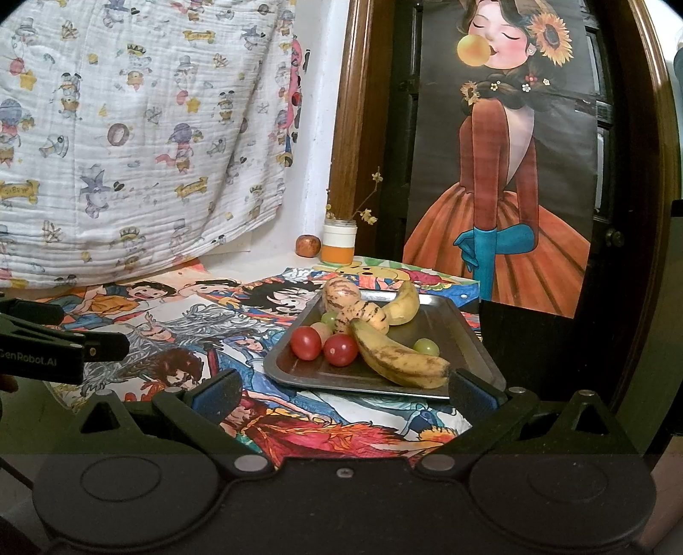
Input: The red apple at pixel [308, 246] to the metal tray at pixel [465, 342], how far? In centimeters, please. No need to be exact. Return JSON.
Output: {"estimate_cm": 57}
Input: the camera and the metal tray at pixel [465, 342] less than 74 centimeters apart? Return JSON.
Output: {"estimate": true}
Input: Depth reading at the red apple at pixel [308, 246]? In centimeters, please. No need to be exact. Return JSON.
Output: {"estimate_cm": 82}
Input: Tell me how far into the scene pixel [214, 188] sits, measured from the camera. In centimeters, please. No need to be exact. Return JSON.
Output: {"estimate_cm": 53}
Input: Depth of pixel [217, 114] from the viewer? In centimeters, please. No need to be exact. Return JSON.
Output: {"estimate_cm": 48}
Input: is pixel [254, 411] further away than 40 centimeters from cam
Return JSON.
Output: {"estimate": false}
Input: Figure out whether pixel [192, 57] or pixel [313, 141] is nearer the camera. Return JSON.
Output: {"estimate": "pixel [192, 57]"}
